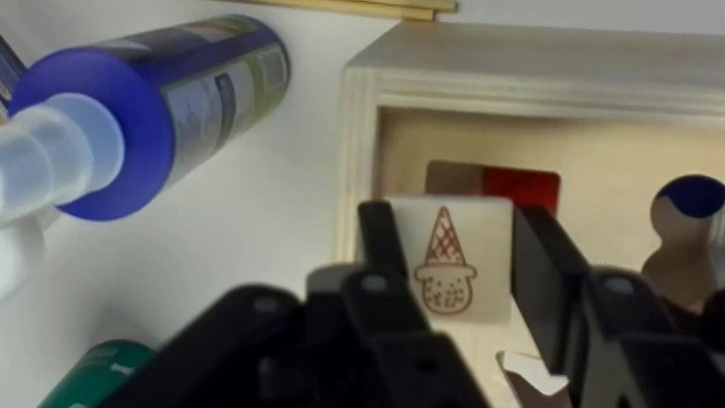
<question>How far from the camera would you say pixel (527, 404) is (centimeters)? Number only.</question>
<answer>19.2</answer>
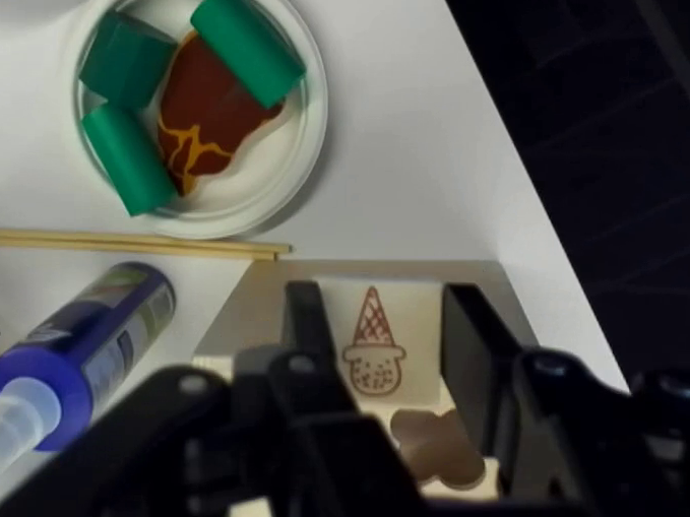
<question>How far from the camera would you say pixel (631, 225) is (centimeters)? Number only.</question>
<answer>121.1</answer>
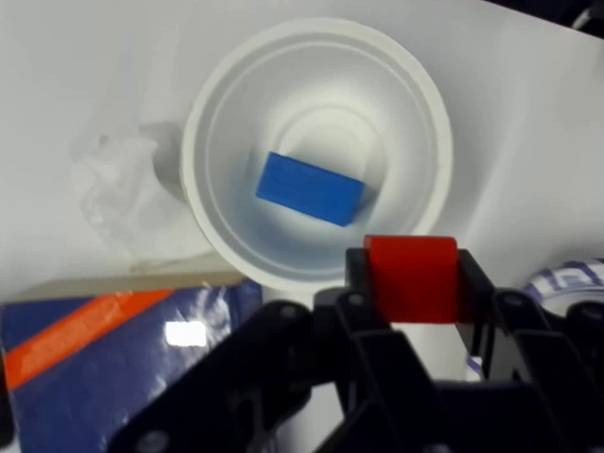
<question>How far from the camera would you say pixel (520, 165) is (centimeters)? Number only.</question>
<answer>28.9</answer>
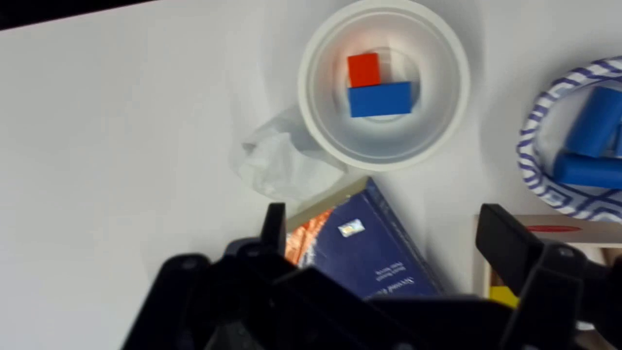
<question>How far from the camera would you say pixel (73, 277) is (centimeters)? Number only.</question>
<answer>57.5</answer>
